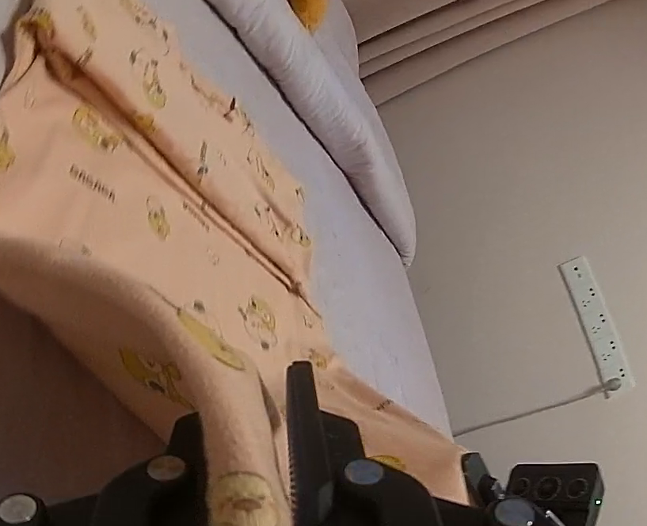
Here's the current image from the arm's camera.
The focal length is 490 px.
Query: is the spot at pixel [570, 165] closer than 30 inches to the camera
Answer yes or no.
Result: No.
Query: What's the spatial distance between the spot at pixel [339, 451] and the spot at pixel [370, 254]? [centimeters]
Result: Just about 79.8 centimeters.
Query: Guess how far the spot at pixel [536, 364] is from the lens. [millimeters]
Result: 1360 millimeters, roughly.
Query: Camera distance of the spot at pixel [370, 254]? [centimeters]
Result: Around 88.0 centimeters.
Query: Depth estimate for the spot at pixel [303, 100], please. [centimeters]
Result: Looks like 78.0 centimeters.
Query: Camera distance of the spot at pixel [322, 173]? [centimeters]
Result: That's 79.5 centimeters.
